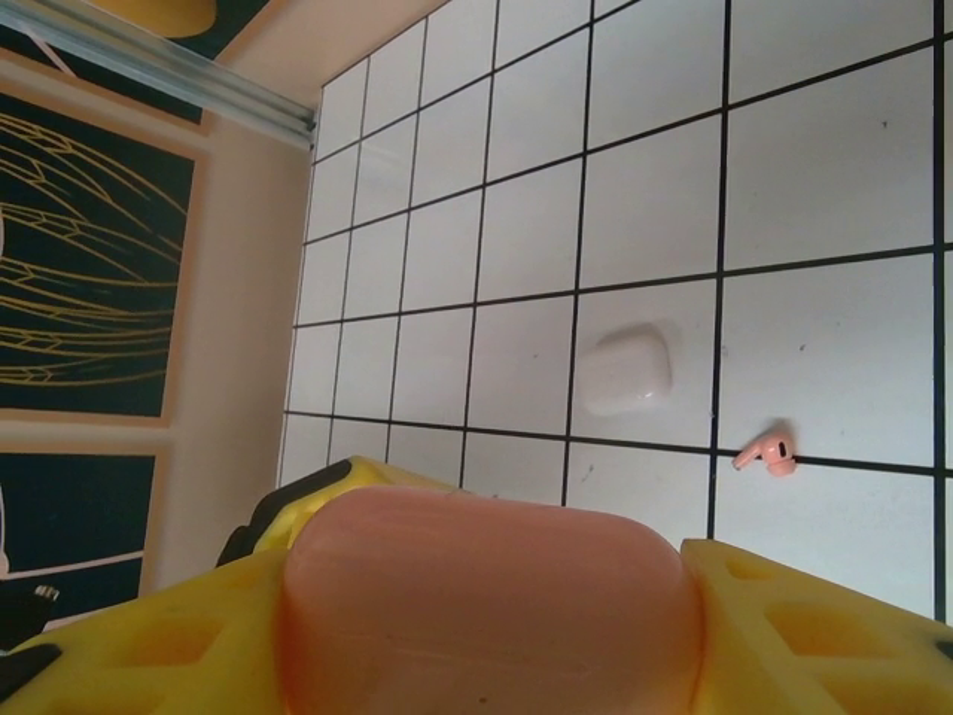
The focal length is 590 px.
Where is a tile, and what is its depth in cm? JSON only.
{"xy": [825, 346], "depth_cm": 29.1}
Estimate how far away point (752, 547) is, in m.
0.303
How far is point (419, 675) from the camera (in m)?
0.077
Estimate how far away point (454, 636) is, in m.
0.076
